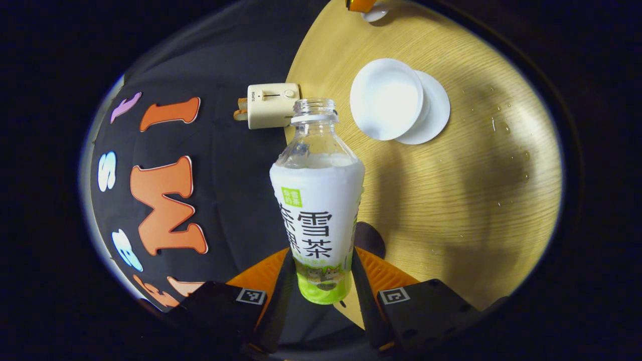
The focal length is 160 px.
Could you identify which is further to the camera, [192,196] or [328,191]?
[192,196]

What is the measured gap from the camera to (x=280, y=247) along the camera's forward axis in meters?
0.498

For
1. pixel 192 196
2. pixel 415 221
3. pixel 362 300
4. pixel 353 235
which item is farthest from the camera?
pixel 192 196

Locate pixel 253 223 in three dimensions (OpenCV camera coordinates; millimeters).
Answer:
(-227, 148, 483)

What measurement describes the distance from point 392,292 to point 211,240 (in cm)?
53.3

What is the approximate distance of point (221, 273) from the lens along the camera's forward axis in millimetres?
369

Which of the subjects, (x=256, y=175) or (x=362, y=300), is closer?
(x=362, y=300)

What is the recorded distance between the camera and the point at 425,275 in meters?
0.132

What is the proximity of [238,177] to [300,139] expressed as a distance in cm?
50.0

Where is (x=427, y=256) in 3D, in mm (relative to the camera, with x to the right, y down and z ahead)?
(118, 93, 135)

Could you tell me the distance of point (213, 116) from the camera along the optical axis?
509 mm

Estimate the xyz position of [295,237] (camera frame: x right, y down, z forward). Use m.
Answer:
(-0.017, 0.040, 0.099)

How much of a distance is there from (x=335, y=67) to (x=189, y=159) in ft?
1.852

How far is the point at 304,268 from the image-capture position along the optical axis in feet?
0.363

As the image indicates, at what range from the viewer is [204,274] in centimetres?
33.7

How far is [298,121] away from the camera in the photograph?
0.285ft

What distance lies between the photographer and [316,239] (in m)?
0.093

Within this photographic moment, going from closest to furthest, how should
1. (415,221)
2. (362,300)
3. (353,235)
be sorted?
(362,300), (353,235), (415,221)

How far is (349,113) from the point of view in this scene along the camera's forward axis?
24.6 cm

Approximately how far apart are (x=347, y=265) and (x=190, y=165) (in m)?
0.597

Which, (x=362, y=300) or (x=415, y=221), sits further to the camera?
(x=415, y=221)

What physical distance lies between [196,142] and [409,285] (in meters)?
0.702

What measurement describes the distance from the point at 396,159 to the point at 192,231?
1.899 feet
